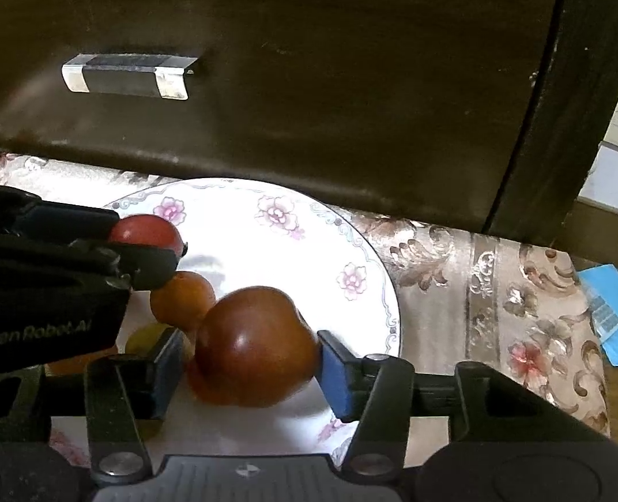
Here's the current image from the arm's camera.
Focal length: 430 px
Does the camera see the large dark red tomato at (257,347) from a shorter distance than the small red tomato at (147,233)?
yes
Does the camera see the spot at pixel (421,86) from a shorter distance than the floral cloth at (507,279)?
yes
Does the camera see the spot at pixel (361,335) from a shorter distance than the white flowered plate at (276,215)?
yes
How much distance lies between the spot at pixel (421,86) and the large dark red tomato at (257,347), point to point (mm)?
155 mm
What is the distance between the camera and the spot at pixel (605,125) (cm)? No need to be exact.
18 cm
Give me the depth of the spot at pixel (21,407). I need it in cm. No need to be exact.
6 cm
